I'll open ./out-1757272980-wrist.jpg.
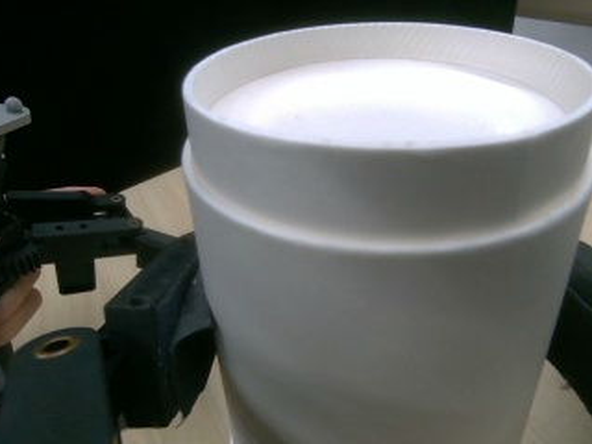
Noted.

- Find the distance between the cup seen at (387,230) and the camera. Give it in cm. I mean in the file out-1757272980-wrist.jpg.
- The cup seen at (387,230) is at a depth of 4.5 cm.
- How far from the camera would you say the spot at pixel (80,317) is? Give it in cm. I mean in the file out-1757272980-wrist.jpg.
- The camera is separated from the spot at pixel (80,317) by 31.9 cm.
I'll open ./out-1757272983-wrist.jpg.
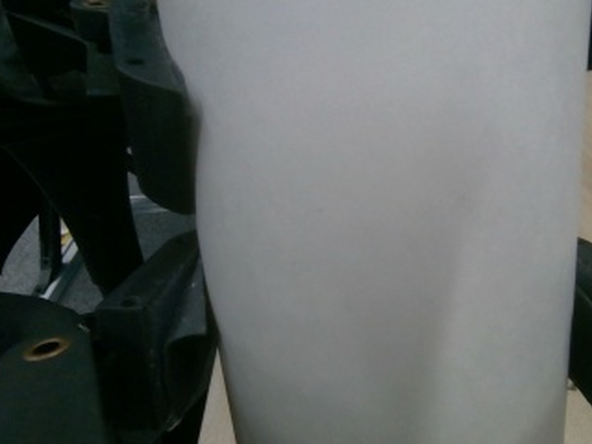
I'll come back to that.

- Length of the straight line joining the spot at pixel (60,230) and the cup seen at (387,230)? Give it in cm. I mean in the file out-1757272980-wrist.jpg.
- Going straight from the spot at pixel (60,230) to the cup seen at (387,230) covers 20.0 cm.
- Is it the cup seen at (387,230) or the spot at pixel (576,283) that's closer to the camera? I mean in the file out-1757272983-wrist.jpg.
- In the depth comparison of the cup seen at (387,230) and the spot at pixel (576,283), the closer one is the cup seen at (387,230).
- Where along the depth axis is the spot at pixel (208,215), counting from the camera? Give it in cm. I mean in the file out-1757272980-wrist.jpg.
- The spot at pixel (208,215) has a depth from the camera of 5.6 cm.
